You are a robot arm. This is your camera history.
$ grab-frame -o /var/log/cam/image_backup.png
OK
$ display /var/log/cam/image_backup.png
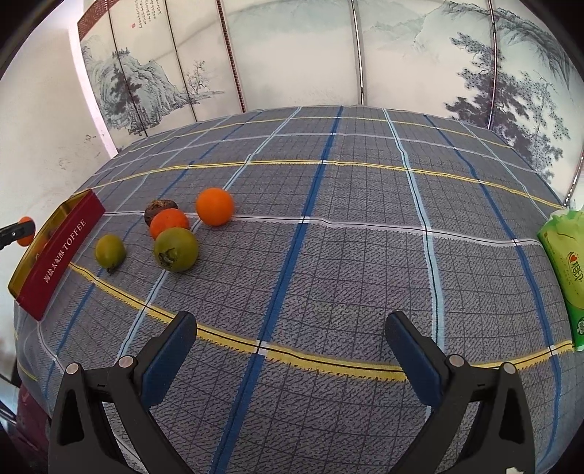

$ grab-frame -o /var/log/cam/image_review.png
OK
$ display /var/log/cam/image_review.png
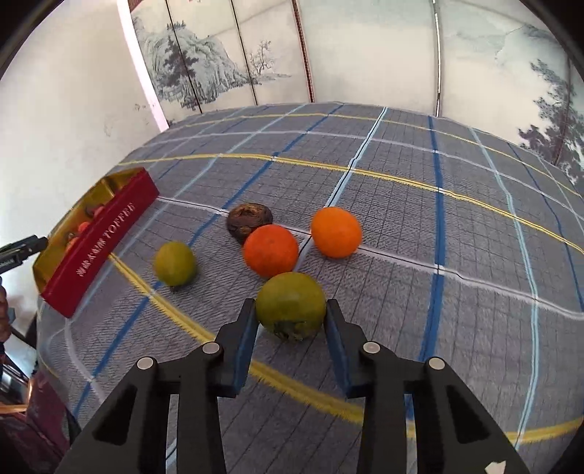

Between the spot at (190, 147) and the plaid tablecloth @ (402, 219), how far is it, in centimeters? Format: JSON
{"value_cm": 43.0}

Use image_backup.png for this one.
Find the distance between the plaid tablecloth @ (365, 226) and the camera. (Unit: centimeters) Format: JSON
{"value_cm": 17.0}

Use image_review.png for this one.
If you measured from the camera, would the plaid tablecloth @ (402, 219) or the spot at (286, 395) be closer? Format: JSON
{"value": "spot at (286, 395)"}

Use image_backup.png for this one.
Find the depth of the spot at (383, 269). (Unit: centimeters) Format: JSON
{"value_cm": 14.1}

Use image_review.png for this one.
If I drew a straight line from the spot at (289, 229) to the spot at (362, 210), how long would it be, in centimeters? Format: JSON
{"value_cm": 6.8}

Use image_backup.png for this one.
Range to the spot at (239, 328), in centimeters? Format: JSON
{"value_cm": 12.9}

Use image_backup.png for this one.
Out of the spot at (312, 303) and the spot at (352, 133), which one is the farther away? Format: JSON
{"value": "spot at (352, 133)"}

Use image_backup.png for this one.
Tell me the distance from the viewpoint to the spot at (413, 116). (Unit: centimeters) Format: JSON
{"value_cm": 37.9}

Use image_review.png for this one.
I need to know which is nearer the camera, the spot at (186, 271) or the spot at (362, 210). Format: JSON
{"value": "spot at (186, 271)"}

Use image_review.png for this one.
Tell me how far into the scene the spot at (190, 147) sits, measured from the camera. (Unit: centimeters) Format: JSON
{"value_cm": 40.8}

